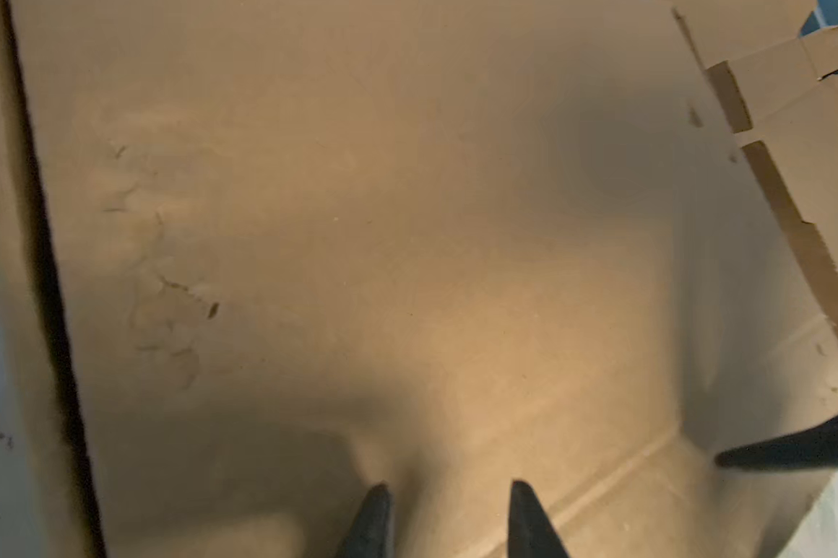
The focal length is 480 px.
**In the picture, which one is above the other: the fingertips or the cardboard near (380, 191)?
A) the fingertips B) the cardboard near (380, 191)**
B) the cardboard near (380, 191)

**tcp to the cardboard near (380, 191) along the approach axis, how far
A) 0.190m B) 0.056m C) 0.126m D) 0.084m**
B) 0.056m

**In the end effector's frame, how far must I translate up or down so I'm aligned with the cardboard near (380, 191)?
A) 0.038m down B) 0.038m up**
B) 0.038m up

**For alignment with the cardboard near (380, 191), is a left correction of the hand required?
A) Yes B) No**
A) Yes

